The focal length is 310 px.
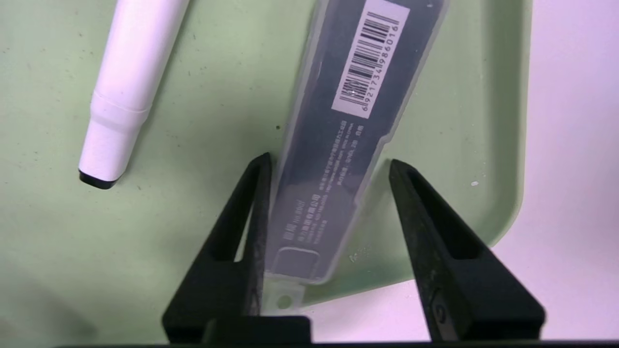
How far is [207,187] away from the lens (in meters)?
0.134

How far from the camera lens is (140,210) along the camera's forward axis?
139mm

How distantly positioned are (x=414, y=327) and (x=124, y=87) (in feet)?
0.647

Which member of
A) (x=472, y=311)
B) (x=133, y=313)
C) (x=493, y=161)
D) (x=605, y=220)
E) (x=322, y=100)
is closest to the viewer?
(x=472, y=311)

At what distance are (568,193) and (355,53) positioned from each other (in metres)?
0.125

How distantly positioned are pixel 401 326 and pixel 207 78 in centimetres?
17.7

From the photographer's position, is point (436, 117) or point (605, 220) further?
point (605, 220)

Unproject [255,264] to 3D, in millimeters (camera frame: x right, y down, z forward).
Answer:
(-15, 25, 89)

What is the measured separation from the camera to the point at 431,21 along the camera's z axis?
0.292 feet

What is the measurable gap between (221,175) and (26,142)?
0.076 metres

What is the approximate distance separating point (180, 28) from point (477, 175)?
5.09 inches

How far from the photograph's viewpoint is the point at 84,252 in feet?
0.497

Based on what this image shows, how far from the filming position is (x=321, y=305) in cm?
17.9

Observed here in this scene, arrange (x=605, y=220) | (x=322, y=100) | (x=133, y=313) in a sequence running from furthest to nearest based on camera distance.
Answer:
(x=133, y=313)
(x=605, y=220)
(x=322, y=100)

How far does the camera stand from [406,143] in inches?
4.95

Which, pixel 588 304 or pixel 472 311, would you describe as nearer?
pixel 472 311

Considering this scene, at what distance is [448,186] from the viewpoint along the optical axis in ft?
0.451

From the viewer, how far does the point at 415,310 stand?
0.602ft

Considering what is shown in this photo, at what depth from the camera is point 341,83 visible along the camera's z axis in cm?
9.8

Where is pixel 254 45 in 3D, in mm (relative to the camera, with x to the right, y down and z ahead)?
(-19, -44, 105)

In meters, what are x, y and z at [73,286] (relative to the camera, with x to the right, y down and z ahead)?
(-0.125, 0.058, 0.163)

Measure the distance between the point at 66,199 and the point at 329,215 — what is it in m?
0.115
